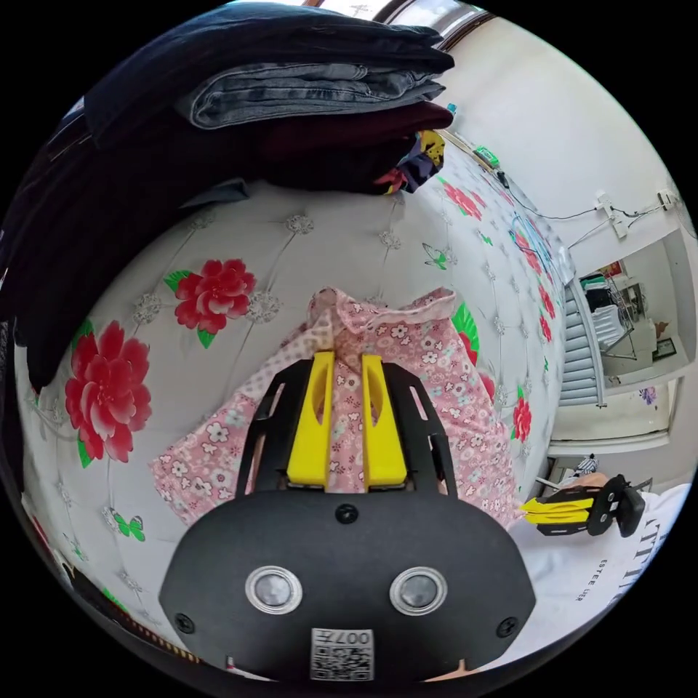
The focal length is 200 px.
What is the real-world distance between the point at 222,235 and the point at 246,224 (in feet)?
0.092

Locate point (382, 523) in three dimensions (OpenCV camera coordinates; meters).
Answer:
(0.008, 0.045, 0.043)

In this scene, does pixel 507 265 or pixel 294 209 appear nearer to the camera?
pixel 294 209

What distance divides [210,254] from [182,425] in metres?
0.159

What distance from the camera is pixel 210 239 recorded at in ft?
0.528

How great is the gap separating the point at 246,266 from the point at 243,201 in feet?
0.334

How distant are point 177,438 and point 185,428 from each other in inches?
0.48

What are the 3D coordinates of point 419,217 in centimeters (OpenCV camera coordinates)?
(10.8, -22.0, 27.6)

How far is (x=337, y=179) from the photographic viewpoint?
20.2 centimetres

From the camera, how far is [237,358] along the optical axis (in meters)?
0.151

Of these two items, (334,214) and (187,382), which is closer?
(187,382)

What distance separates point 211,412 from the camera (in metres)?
0.135

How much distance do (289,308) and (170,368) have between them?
117 mm

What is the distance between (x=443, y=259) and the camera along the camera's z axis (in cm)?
26.4

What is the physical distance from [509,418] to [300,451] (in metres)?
0.304

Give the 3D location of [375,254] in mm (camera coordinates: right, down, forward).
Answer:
(27, -116, 221)

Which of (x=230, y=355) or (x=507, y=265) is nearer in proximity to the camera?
(x=230, y=355)

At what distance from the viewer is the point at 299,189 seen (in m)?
0.211

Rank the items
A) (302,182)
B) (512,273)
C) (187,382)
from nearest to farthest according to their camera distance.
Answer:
(187,382), (302,182), (512,273)

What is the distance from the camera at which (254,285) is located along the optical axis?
168 millimetres

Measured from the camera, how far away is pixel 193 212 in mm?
157

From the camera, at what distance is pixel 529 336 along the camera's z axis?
0.323 metres

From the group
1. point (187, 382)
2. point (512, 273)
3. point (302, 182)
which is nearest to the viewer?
point (187, 382)
